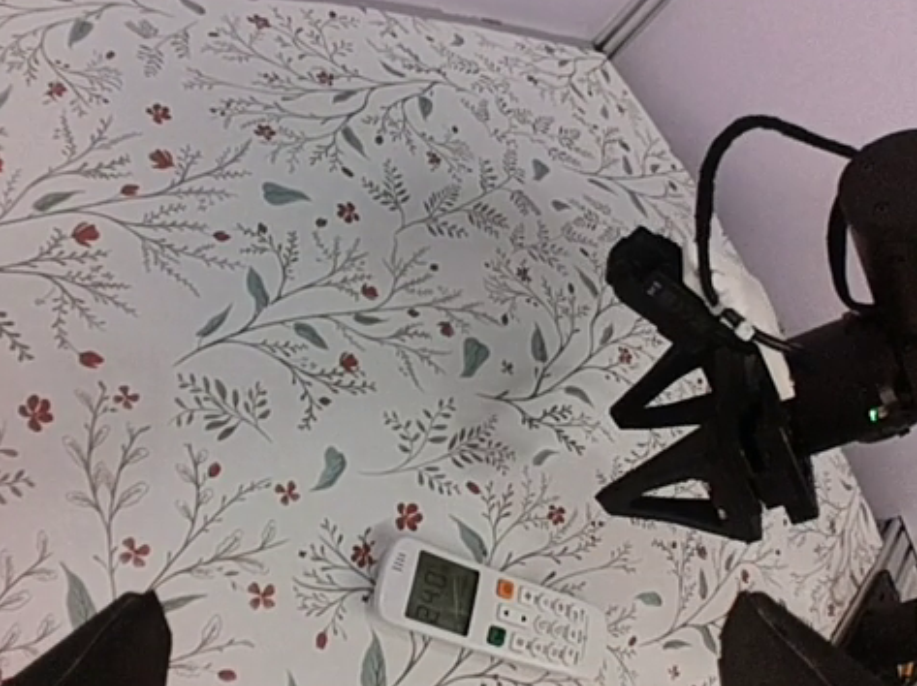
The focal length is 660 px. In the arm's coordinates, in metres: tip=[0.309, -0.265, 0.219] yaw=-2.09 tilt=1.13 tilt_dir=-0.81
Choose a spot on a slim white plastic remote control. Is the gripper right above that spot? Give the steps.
Slim white plastic remote control: pixel (437, 593)
Spot straight below the gripper: (185, 669)
Error right in the picture: about 0.115 m
Error up in the picture: about 0.049 m
Picture right, in the arm's axes = (cos(yaw), sin(yaw)) = (cos(-2.09), sin(-2.09)) = (-0.496, -0.868)
Picture up, in the arm's axes = (-sin(yaw), cos(yaw)) = (0.868, -0.496)
Move = error right * picture right + error up * picture up = 0.115 * (-0.496, -0.868) + 0.049 * (0.868, -0.496) = (-0.015, -0.124) m
Goal = tip + move = (0.309, -0.265) + (-0.015, -0.124) = (0.294, -0.389) m
Distance to move = sqrt((-0.015)^2 + (-0.124)^2) = 0.125 m
Lined up (within 0.02 m)? 0.125 >= 0.02, so no
